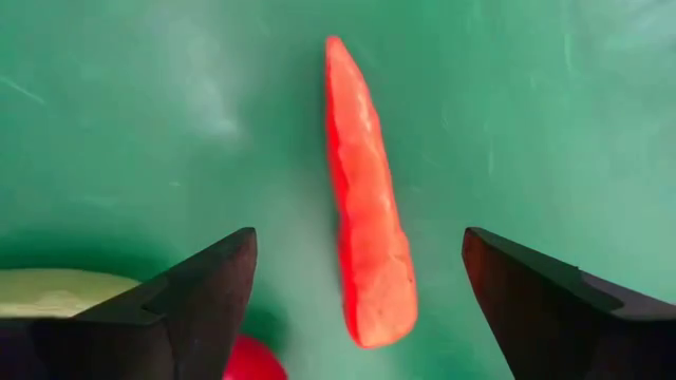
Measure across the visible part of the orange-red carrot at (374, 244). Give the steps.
Real span ≈ 13.1 cm
Edge pixels: (355, 62), (385, 345)
Span in the image = sqrt((385 - 355)^2 + (345 - 62)^2) = 285 px
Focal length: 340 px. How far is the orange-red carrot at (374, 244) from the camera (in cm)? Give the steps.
Depth = focal length * real span / span in the image = 340 * 13.1 / 285 = 15.6 cm
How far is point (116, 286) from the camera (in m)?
0.15
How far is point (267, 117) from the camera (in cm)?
17.1
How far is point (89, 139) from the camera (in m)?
0.17
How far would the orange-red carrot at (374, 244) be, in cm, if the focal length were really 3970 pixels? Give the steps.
Depth = focal length * real span / span in the image = 3970 * 13.1 / 285 = 182.5 cm
